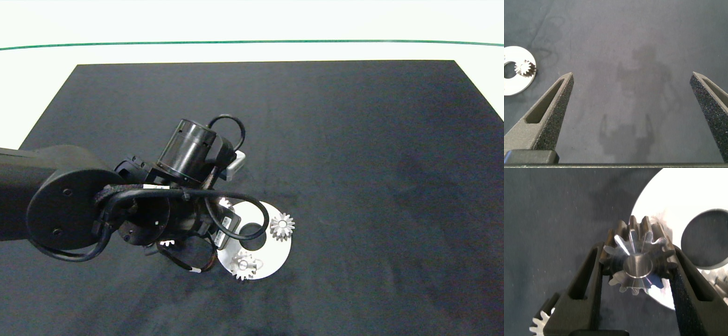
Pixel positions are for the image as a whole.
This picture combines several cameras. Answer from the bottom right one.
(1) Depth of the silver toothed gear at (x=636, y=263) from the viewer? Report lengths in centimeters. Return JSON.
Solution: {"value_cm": 9.9}
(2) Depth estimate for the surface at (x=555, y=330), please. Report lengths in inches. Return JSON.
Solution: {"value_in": 2.6}
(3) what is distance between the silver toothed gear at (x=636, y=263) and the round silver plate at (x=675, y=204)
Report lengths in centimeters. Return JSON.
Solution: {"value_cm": 6.7}
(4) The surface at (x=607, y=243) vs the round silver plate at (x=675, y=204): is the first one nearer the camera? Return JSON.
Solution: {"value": true}
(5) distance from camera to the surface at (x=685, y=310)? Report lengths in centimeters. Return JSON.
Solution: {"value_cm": 8.4}
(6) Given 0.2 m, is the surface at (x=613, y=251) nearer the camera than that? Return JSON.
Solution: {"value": true}
